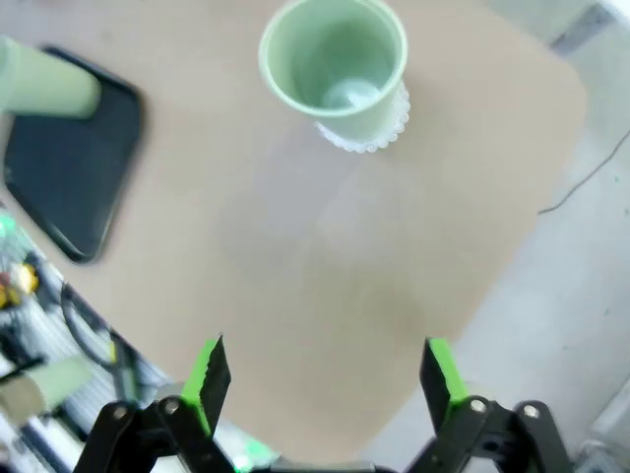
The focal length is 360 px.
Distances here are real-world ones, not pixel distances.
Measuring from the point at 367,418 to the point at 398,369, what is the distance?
0.076 metres

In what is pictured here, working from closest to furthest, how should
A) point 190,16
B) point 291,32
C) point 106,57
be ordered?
point 291,32
point 190,16
point 106,57

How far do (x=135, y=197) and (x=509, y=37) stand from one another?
48.2 centimetres

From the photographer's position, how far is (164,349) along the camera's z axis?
1.428ft

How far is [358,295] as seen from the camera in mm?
373

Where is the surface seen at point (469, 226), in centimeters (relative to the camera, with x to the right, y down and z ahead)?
(15.4, -2.4, 34.0)

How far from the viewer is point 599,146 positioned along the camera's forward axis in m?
0.753

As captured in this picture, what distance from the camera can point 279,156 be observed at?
0.368 metres

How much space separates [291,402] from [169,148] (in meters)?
0.339

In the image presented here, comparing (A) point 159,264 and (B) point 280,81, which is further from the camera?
(A) point 159,264

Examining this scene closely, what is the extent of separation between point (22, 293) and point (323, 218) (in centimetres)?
85.2

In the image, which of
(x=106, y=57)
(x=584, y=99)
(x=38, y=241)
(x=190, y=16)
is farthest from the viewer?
(x=38, y=241)

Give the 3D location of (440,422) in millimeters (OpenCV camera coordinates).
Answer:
(40, 55, 101)

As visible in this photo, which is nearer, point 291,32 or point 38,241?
point 291,32

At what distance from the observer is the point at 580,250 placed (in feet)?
2.665

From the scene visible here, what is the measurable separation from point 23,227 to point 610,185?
4.572 ft

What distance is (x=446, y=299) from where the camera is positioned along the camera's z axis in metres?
0.354

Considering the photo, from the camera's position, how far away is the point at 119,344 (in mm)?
585

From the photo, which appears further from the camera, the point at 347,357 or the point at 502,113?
the point at 347,357

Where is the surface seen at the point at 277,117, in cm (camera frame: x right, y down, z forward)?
(-4.2, -14.1, 36.2)

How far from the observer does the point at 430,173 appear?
34.0cm

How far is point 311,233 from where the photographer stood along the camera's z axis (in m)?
0.373

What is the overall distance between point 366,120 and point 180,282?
0.984ft
